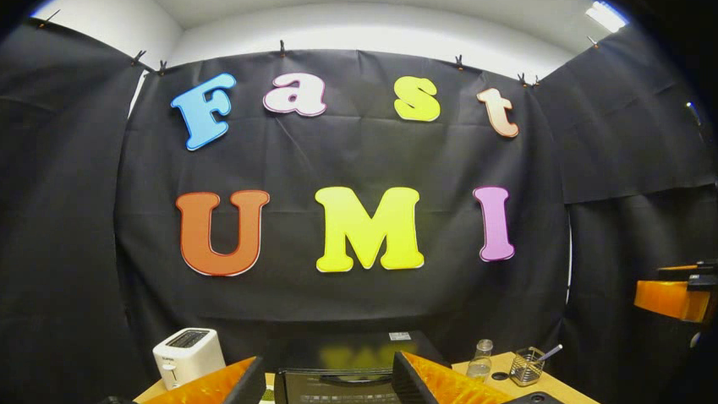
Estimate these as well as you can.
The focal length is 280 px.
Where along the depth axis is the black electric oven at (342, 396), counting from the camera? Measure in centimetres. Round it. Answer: Approx. 35 centimetres
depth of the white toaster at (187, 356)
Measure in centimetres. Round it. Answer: Approx. 41 centimetres
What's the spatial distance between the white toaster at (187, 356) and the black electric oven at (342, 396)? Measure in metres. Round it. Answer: Approx. 0.36 metres
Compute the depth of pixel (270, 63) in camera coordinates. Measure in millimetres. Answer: Approx. 924 millimetres
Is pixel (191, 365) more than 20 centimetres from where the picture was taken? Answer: Yes
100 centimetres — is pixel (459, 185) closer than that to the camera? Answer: Yes
